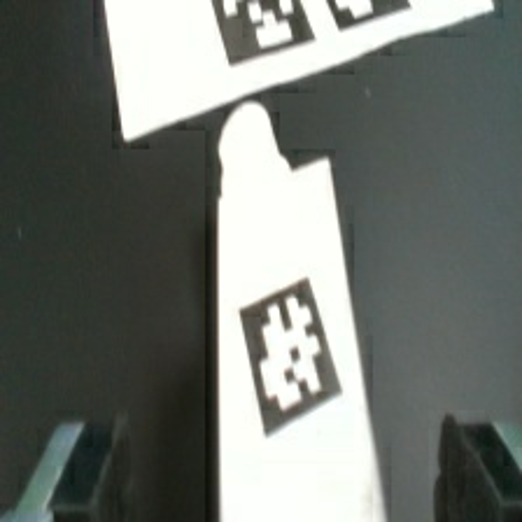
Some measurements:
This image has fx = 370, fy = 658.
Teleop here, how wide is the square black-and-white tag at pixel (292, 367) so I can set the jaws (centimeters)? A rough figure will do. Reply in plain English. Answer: A gripper closing on the square black-and-white tag at pixel (292, 367) needs an opening of about 2 cm.
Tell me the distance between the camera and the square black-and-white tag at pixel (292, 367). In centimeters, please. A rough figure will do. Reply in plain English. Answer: Looking through the camera, the square black-and-white tag at pixel (292, 367) is about 9 cm away.
